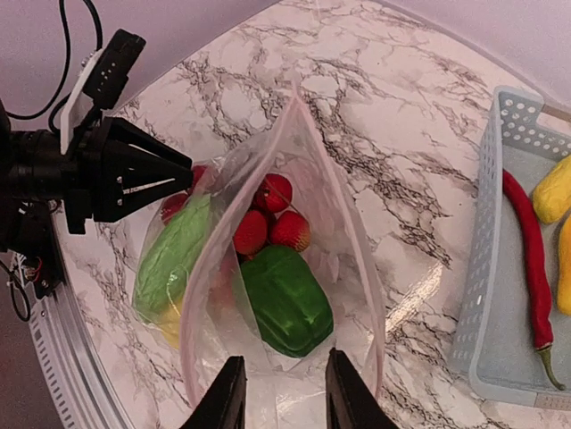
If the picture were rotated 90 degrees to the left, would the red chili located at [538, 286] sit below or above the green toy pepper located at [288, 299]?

above

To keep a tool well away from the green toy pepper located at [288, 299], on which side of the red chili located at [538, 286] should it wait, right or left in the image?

right

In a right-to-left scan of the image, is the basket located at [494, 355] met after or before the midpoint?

before

